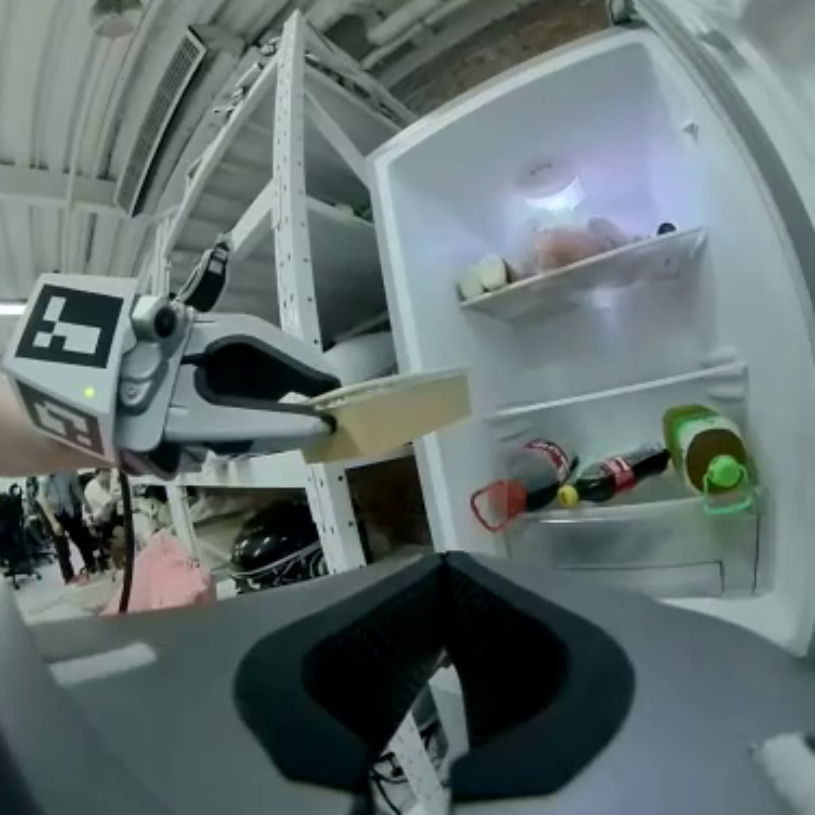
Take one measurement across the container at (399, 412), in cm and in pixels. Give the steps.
Physical size ≈ 5.2 cm
Opposite edges: (377, 379), (394, 456)
Size in the image = √((394 - 377)² + (456 - 379)²) = 79 px
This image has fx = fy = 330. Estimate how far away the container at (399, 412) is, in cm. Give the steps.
Distance from the camera = focal length × physical size / size in the image = 330 × 5.2 / 79 = 21.7 cm
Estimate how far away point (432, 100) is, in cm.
104.2
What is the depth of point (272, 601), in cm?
6.9
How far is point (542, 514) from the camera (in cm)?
47.7
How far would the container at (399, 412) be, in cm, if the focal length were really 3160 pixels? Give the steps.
Distance from the camera = focal length × physical size / size in the image = 3160 × 5.2 / 79 = 208.0 cm
